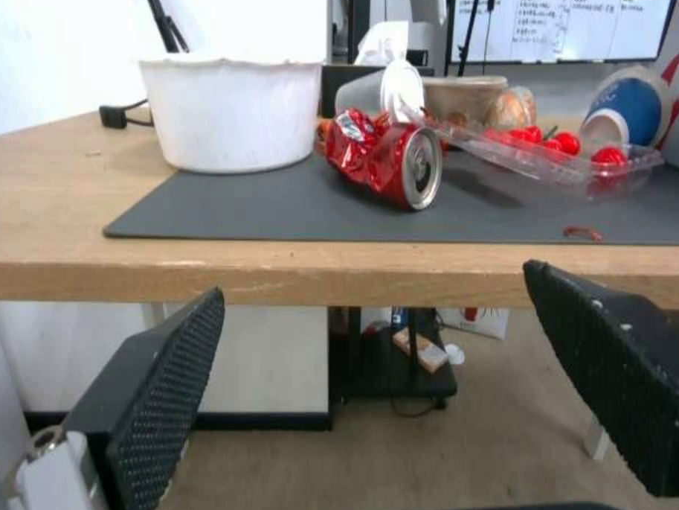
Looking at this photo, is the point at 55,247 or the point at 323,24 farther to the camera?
the point at 323,24

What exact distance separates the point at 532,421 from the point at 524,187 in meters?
1.01

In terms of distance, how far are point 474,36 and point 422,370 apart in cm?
190.4

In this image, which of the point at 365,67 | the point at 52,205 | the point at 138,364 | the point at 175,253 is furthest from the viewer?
the point at 365,67

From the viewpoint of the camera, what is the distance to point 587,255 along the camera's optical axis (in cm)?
25.5

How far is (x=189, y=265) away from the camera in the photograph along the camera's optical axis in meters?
0.24

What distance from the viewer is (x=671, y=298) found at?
23.7 centimetres

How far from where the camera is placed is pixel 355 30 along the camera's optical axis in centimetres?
91.9

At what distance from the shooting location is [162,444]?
0.08m

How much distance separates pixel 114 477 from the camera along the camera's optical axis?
0.07 metres

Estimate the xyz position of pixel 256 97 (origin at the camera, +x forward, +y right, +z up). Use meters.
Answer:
(0.364, -0.082, 0.118)

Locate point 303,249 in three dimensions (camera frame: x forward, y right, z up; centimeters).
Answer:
(25.7, -2.5, 0.2)

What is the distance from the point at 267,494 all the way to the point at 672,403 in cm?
103.2

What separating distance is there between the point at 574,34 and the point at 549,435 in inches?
85.76

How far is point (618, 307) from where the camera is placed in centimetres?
8.4

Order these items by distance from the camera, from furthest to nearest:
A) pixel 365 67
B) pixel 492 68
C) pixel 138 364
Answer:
pixel 492 68, pixel 365 67, pixel 138 364

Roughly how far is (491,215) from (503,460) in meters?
0.94

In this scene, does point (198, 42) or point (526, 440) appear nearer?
point (198, 42)

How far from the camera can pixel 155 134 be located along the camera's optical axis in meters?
0.56

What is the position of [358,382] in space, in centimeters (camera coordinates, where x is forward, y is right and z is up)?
(116.8, 6.5, -30.9)

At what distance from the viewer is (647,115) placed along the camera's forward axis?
427mm

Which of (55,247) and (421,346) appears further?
(421,346)

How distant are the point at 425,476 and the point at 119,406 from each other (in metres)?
1.07
